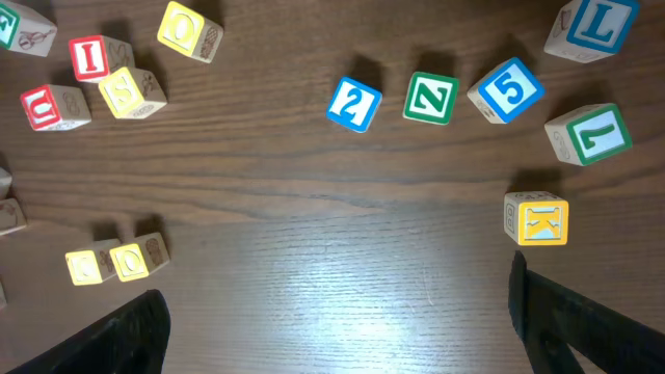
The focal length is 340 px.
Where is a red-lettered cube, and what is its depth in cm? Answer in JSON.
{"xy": [102, 53], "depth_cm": 25.1}
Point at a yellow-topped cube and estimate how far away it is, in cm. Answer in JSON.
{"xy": [190, 32], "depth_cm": 23.7}
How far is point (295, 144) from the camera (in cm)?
27.1
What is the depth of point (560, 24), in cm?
21.5
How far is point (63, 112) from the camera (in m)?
0.27
